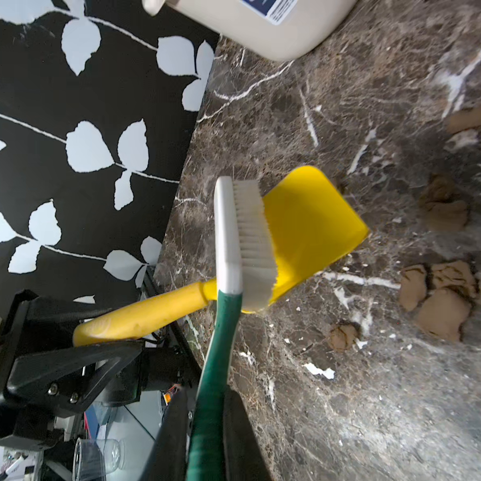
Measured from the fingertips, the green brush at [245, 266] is 55 mm away.
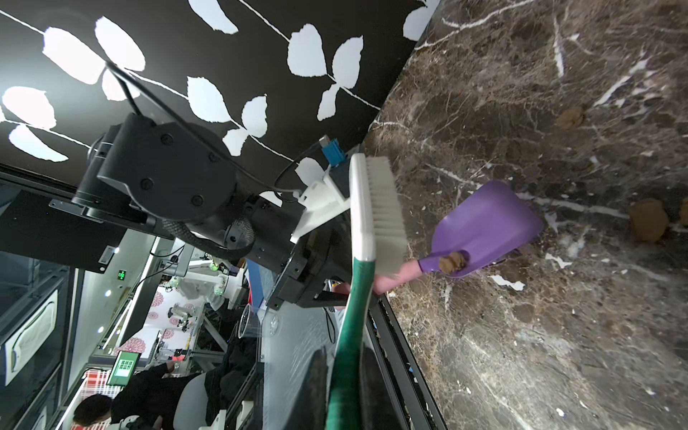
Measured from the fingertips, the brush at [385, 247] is 49 mm away.
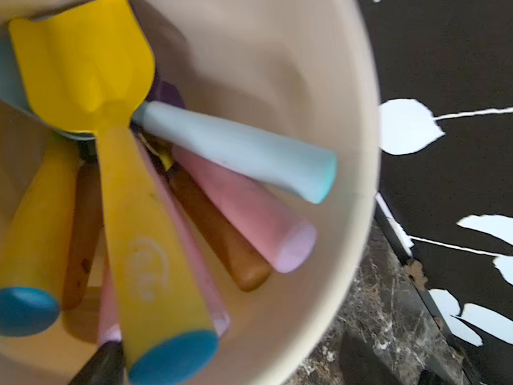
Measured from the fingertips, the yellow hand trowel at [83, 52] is 166 mm away.
